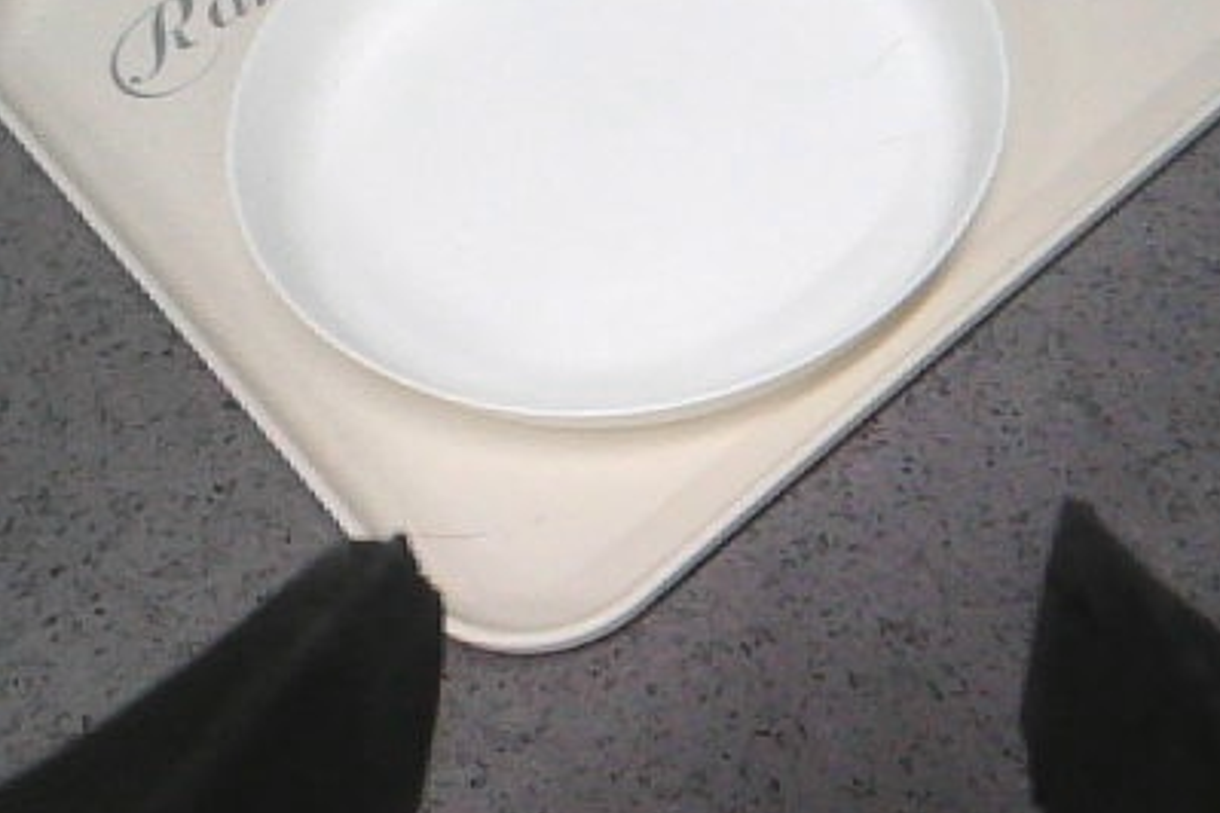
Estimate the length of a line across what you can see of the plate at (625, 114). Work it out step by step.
True span ≈ 18.2 cm
Edge pixels: (230, 123), (1004, 123)
Span in the image = 1004 - 230 = 774 px
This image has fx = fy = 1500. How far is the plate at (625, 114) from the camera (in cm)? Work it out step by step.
Depth = focal length · true span / span in the image = 1500 · 18.2 / 774 = 35.3 cm
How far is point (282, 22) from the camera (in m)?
0.374
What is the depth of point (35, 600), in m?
0.313
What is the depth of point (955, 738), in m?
0.282
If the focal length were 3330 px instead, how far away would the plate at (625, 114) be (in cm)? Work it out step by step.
Depth = focal length · true span / span in the image = 3330 · 18.2 / 774 = 78.3 cm
